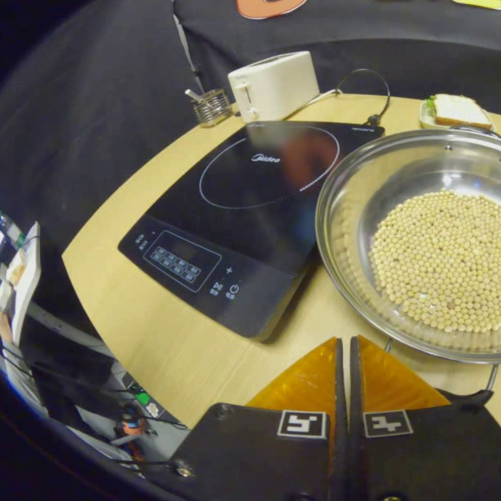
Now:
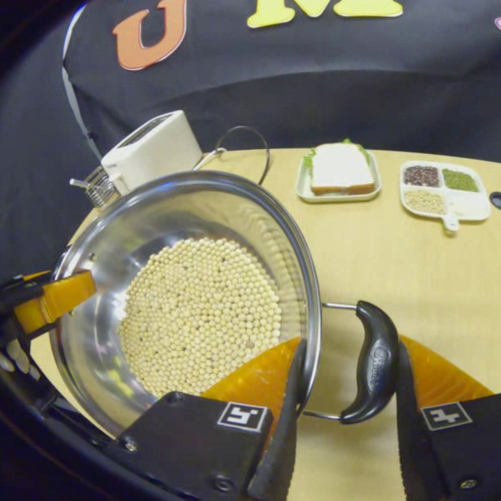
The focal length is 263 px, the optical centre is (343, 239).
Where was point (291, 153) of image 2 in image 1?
[407, 100]
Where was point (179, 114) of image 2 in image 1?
[305, 53]
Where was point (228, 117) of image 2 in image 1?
[347, 67]
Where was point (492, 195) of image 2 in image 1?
out of view
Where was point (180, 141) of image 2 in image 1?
[305, 73]
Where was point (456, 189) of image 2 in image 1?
out of view
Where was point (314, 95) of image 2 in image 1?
[432, 59]
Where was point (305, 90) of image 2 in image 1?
[424, 54]
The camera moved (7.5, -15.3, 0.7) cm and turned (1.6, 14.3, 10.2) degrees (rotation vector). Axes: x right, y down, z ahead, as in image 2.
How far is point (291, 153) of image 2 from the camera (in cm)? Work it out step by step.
In image 1: (407, 100)
Lens distortion: too large to triangulate
Estimated depth ≈ 56.9 cm
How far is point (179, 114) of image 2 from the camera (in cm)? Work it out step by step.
In image 1: (305, 53)
Lens distortion: too large to triangulate
Estimated depth ≈ 45.4 cm
